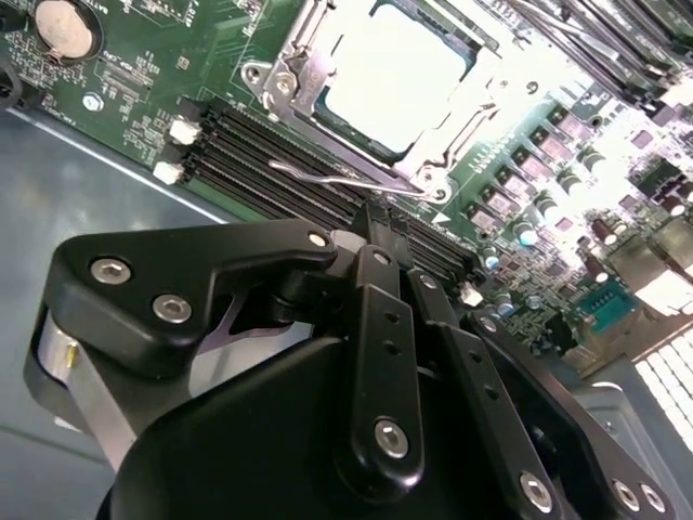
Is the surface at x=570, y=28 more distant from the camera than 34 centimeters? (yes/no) No.
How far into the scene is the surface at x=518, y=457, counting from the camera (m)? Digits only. 0.069
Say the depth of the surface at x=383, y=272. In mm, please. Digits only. 113
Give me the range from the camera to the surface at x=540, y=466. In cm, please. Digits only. 7.0
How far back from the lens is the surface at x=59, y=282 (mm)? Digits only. 68
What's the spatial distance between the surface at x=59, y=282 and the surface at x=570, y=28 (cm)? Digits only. 17.5
